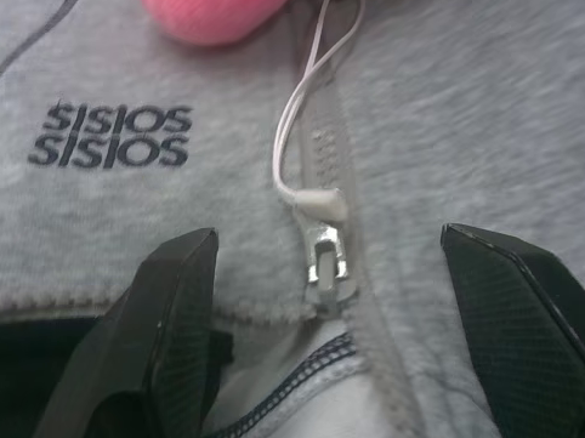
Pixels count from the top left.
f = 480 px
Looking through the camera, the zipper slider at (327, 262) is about 104 mm away.
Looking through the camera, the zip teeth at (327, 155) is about 116 mm away.
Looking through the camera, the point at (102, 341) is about 66 mm away.
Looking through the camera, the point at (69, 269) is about 96 mm away.
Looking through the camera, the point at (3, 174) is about 111 mm away.
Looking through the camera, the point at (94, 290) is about 94 mm away.
